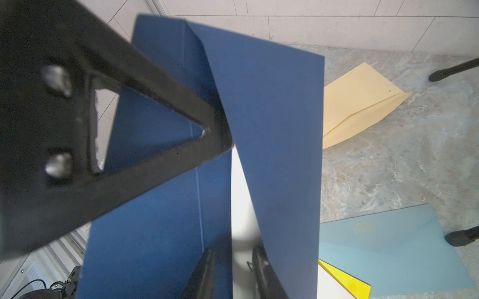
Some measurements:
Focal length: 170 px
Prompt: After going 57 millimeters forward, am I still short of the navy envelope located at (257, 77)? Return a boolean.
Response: false

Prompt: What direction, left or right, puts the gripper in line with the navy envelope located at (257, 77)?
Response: right

